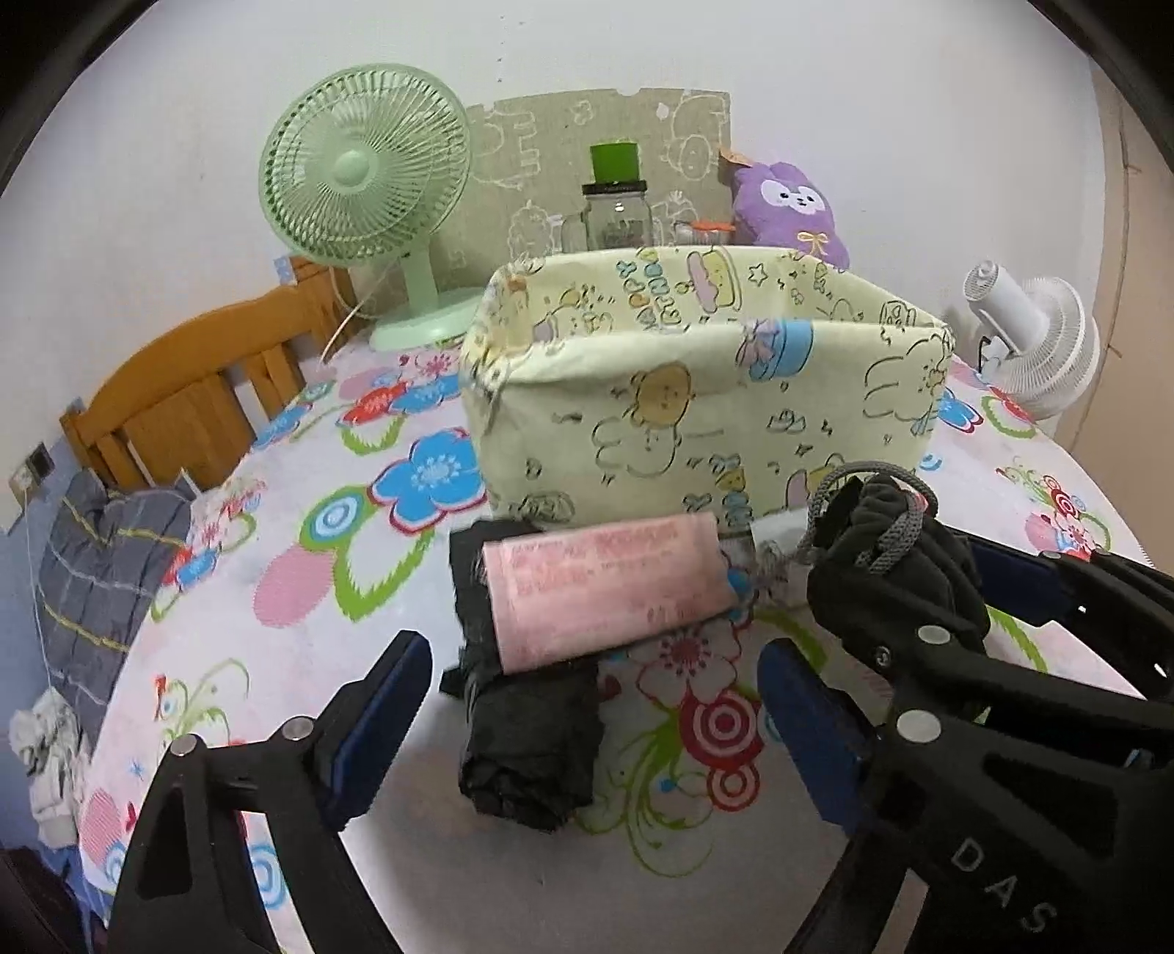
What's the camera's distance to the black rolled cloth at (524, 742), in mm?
109 mm
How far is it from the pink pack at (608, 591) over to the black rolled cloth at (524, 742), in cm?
5.5 cm
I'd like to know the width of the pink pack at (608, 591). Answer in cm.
4.0 cm
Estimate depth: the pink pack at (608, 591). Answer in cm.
14.2 cm
